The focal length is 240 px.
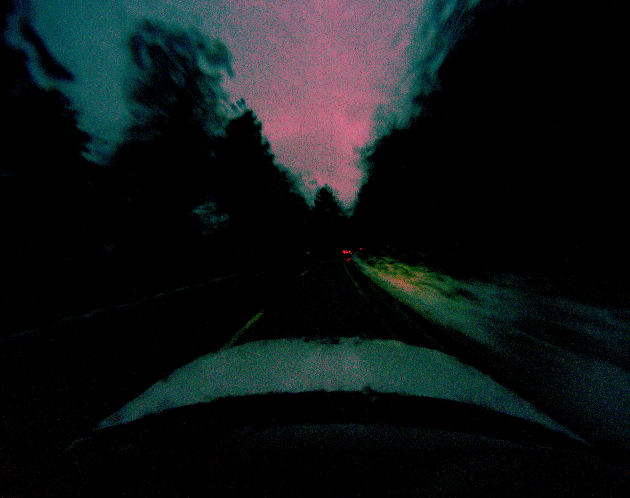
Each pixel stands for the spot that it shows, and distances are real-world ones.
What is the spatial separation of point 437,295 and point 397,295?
3.97ft

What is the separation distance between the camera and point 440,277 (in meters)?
7.86

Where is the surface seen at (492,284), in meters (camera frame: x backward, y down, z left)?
(-5.53, 0.86, -4.06)

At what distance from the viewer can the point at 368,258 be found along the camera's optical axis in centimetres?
2402

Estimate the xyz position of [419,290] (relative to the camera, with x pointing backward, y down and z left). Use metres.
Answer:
(-8.12, 1.44, -3.45)

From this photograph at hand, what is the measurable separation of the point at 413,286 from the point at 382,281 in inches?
109

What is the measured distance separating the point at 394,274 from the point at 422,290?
3459mm

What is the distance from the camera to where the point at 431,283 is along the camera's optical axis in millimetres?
7801

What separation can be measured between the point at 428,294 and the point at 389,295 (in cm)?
126

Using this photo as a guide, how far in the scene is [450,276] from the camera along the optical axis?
24.1 ft

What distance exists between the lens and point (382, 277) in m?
12.5

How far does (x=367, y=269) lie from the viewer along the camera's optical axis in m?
17.4

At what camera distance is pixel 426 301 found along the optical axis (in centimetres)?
701

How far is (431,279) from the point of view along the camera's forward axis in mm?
8172

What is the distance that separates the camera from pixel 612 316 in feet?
10.3

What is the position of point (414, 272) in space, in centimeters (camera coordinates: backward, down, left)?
(-978, 102, -395)
